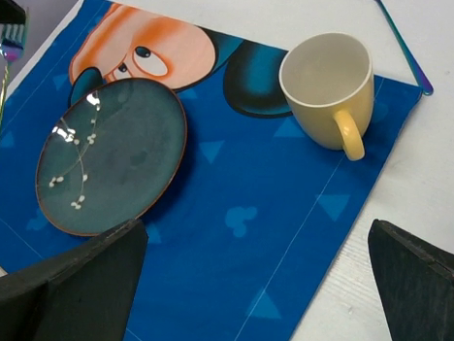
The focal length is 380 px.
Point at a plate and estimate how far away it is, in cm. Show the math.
Pixel: (113, 154)
Opposite edges: (48, 219), (174, 93)
Apparent size = √((174 - 48)² + (219 - 93)²) = 178 px
Actual size ≈ 21.2 cm
Distance from the camera = focal length · actual size / apparent size = 380 · 21.2 / 178 = 45.3 cm
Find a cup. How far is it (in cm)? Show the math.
Pixel: (326, 73)
Opposite edges: (326, 33), (326, 147)
Apparent size = 147 - 33 = 114 px
Actual size ≈ 10.6 cm
Distance from the camera = focal length · actual size / apparent size = 380 · 10.6 / 114 = 35.3 cm
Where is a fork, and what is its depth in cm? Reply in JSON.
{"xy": [13, 33], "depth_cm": 41.2}
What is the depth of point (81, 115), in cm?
51.4
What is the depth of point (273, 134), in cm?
43.0
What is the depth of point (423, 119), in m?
0.39
